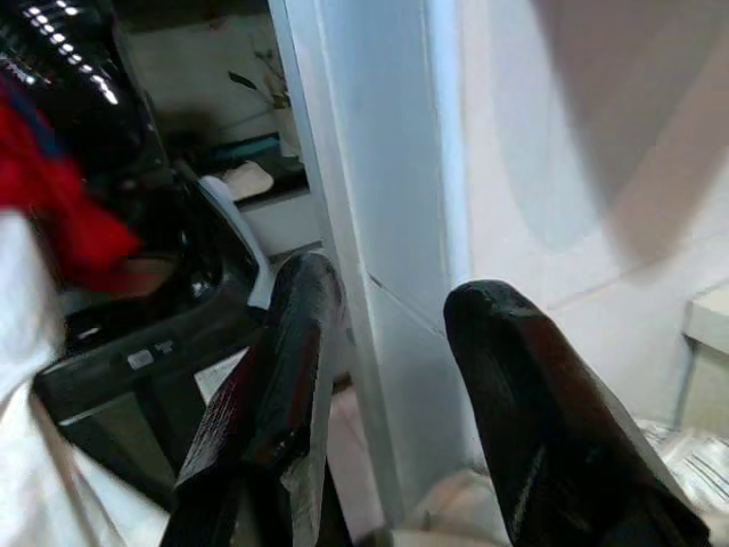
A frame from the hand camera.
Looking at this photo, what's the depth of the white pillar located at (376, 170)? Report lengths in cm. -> 31.2
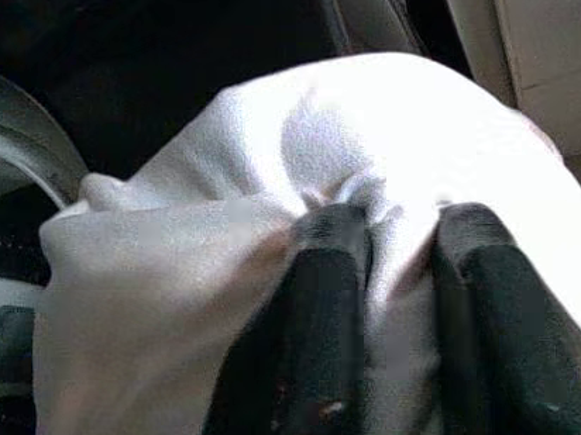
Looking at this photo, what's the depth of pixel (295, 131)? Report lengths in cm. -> 12.1
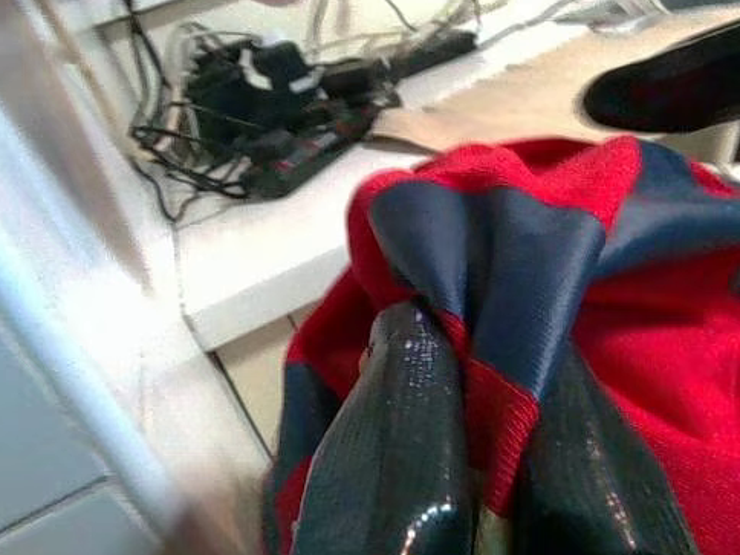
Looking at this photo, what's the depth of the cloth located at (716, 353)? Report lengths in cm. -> 11.3
